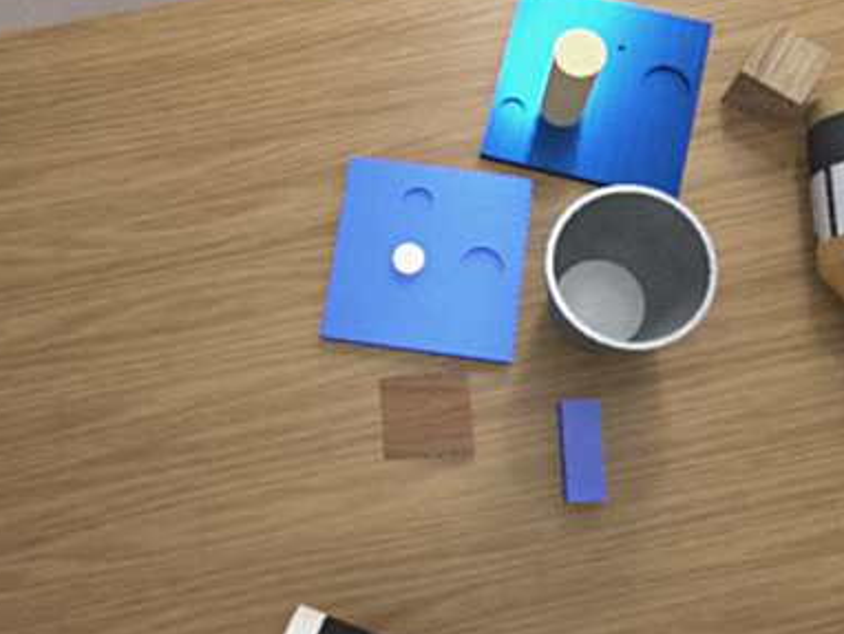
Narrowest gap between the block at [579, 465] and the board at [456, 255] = 3.8 centimetres
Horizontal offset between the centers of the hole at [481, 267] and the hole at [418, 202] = 6.0 centimetres
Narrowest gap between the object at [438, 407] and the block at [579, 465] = 5.2 centimetres
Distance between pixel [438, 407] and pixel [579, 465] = 9.1 centimetres
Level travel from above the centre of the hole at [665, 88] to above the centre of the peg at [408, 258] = 21.0 centimetres
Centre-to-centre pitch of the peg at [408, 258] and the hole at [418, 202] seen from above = 4.1 centimetres
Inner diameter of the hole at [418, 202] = 2.0 centimetres
